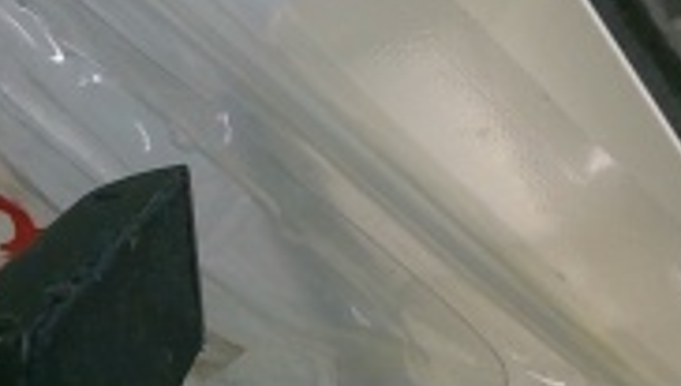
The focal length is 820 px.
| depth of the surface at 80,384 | 3 inches |
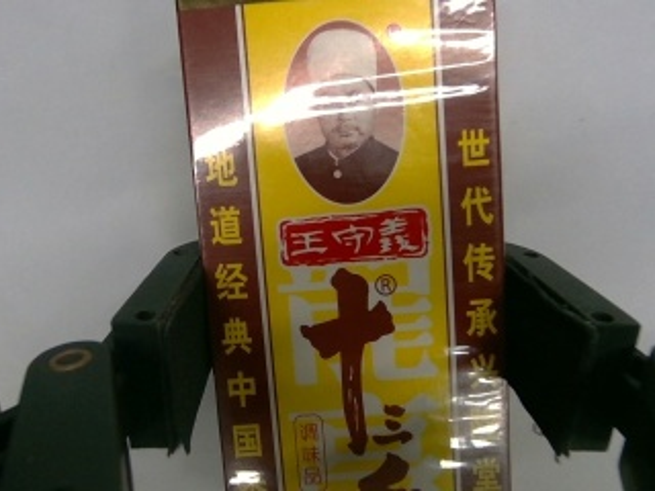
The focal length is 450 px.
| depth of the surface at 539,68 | 4 inches |
